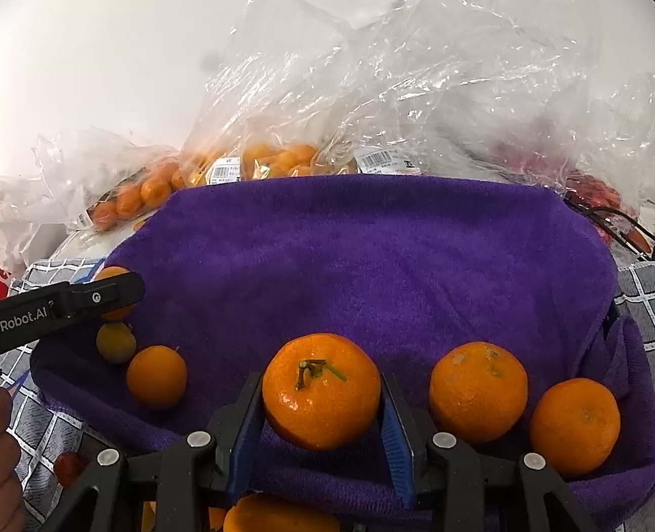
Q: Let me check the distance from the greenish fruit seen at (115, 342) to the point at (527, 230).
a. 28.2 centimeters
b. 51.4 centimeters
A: a
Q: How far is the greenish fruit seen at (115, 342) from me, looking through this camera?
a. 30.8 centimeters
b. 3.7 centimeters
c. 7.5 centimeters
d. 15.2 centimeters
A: d
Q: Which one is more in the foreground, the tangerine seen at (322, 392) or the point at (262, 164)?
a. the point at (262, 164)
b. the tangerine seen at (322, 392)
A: b
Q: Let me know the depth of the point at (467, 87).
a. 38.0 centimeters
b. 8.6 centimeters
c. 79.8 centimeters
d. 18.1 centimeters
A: d
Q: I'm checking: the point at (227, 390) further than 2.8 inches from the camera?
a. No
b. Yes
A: b
